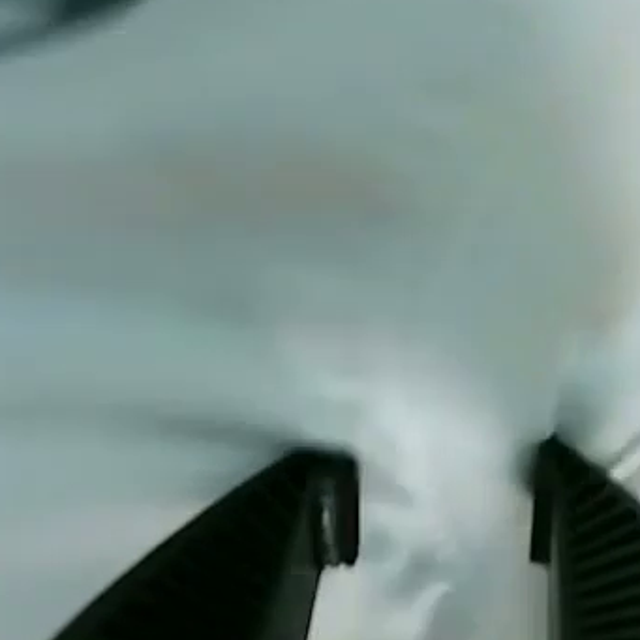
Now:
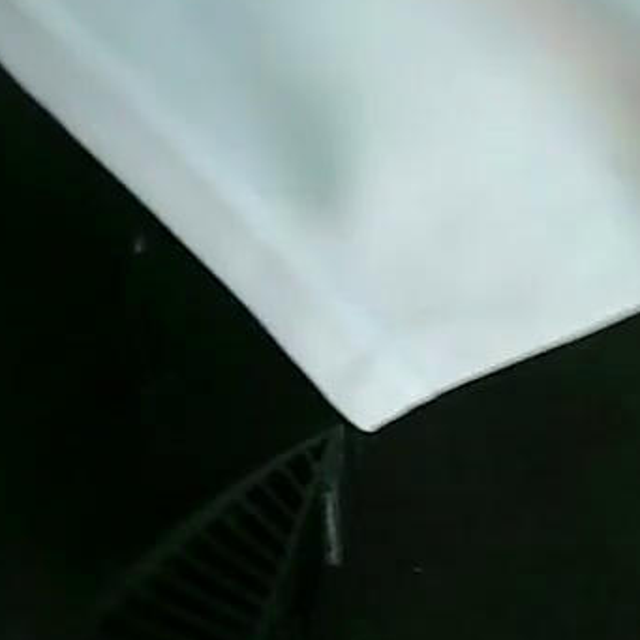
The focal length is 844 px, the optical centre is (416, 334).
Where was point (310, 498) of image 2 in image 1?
on the gripper
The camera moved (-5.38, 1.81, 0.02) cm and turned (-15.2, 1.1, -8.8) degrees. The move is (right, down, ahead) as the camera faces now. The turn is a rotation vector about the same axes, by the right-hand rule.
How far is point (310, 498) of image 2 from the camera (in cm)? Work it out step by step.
Same point in image 1: it moves with the camera, so can't triangulate
Estimated depth ≈ 11.5 cm
